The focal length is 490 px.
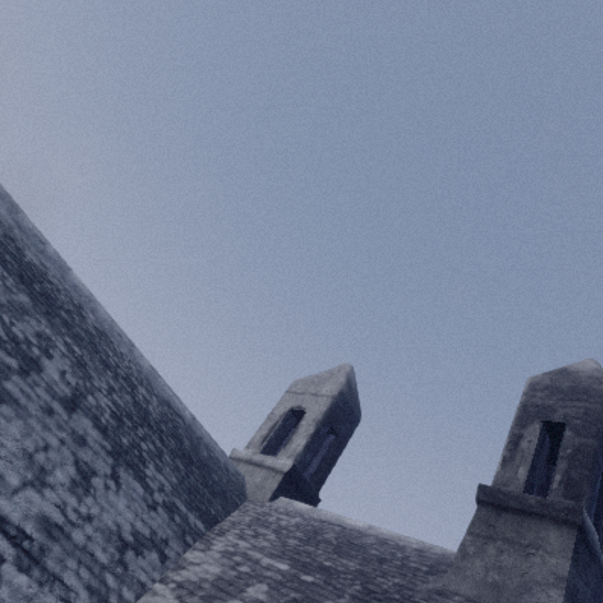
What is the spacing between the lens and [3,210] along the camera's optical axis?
23.8ft

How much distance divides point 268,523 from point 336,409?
3599mm

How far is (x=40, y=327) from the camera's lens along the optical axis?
21.2 feet

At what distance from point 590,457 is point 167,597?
223 inches

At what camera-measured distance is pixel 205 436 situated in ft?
31.4

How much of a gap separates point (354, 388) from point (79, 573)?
27.6 feet

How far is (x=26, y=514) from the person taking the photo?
15.1 ft

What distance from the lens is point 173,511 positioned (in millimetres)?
6986

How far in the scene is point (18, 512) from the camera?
4.53 meters

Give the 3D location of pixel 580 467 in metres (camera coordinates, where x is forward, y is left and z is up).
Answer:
(6.51, -3.80, -2.26)

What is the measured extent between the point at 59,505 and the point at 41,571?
2.37 ft

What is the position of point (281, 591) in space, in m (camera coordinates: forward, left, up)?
(5.69, 0.22, -3.39)

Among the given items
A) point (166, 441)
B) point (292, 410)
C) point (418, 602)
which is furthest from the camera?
point (292, 410)

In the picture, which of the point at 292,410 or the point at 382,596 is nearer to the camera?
the point at 382,596

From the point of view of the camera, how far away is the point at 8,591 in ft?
13.2

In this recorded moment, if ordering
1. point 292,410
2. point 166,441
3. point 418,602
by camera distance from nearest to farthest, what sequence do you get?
point 418,602
point 166,441
point 292,410

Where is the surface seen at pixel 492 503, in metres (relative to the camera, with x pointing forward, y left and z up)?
(6.57, -2.62, -2.76)

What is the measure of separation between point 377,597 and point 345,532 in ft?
7.72

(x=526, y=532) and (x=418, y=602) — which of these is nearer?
(x=418, y=602)

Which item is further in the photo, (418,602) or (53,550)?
(418,602)

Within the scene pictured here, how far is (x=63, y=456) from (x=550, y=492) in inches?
241

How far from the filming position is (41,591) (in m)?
4.31

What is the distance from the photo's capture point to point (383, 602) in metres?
5.53
